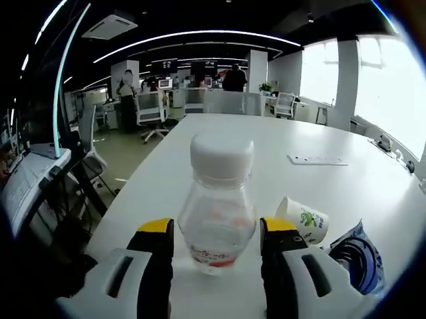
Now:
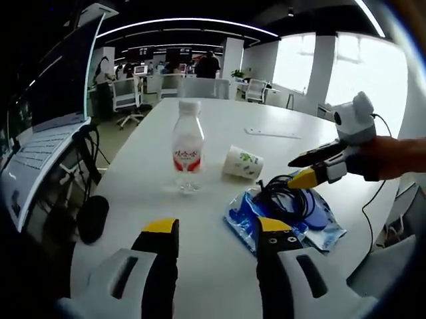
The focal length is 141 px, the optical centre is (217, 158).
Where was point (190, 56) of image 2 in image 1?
[215, 69]
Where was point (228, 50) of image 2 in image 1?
[253, 63]
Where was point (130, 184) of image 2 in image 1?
hidden
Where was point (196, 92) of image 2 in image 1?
[223, 107]
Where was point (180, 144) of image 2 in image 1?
[204, 241]
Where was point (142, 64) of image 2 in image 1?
[167, 78]
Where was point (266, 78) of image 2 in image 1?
[293, 90]
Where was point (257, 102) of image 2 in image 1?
[287, 117]
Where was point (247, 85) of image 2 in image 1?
[276, 99]
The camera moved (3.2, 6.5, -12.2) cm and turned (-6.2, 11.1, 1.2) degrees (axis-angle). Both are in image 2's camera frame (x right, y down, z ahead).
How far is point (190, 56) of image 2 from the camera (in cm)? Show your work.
In image 1: (215, 69)
Lens distortion: too large to triangulate
Depth ~ 261.6 cm
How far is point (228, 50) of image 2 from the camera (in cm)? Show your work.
In image 1: (253, 63)
Lens distortion: too large to triangulate
Depth ~ 447.3 cm
